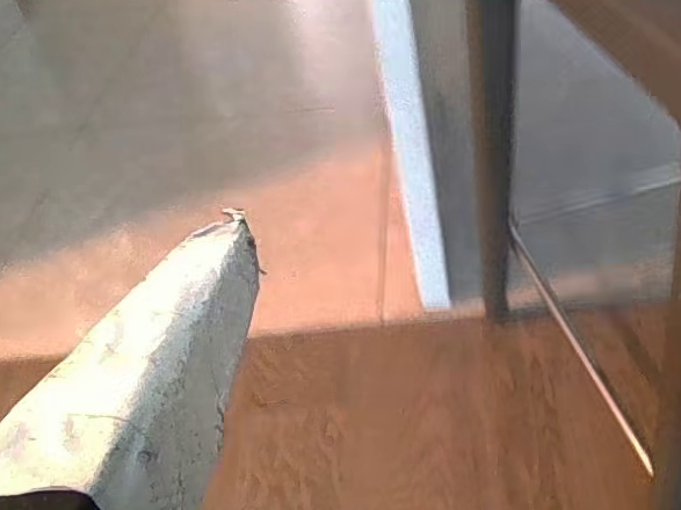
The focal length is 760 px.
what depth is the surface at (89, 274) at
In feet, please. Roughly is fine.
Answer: It's 4 feet away.
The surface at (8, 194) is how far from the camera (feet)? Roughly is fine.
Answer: Its depth is about 5 feet.
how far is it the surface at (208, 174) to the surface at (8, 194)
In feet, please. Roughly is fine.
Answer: Roughly 1 foot in a straight line.
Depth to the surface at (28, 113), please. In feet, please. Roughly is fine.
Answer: I'd estimate 5 feet.
